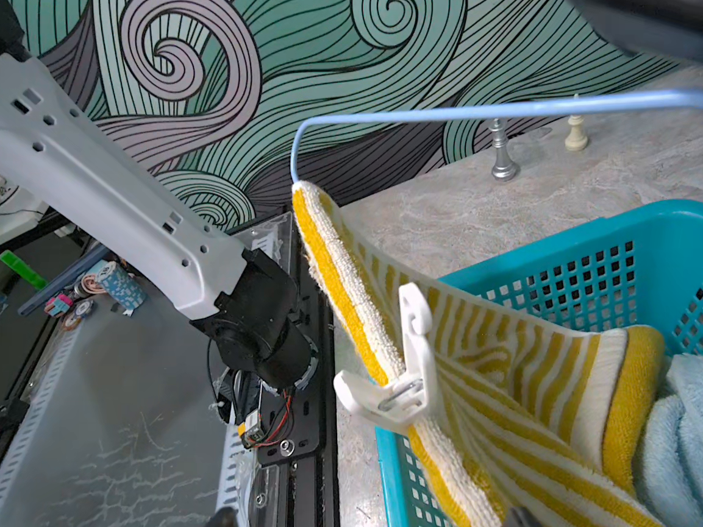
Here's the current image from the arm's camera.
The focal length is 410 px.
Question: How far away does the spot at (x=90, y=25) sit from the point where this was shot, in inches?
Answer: It's 20.3 in away.

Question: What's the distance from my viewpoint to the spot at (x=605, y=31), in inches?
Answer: It's about 2.9 in away.

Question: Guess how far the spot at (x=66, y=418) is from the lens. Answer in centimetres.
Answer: The spot at (x=66, y=418) sits about 58.2 cm away.

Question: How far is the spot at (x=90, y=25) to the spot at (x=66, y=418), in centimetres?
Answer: Around 48.1 cm.

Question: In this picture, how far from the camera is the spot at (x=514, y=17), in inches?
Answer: Approximately 21.2 in.

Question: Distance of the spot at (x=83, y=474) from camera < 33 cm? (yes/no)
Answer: no

